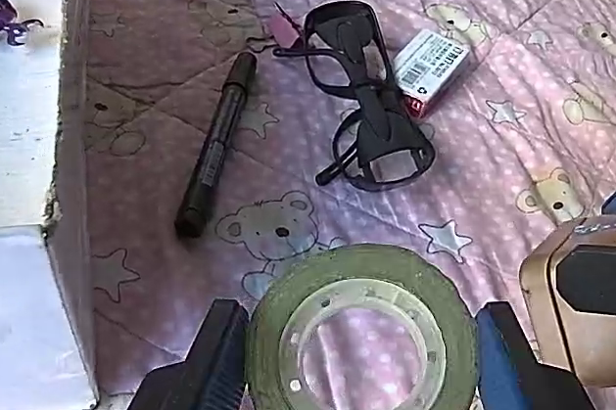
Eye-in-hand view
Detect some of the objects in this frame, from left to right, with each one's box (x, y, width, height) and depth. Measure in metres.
1. black marker pen: [174, 51, 83, 187]; 0.275 m
2. black glasses: [275, 1, 161, 190]; 0.322 m

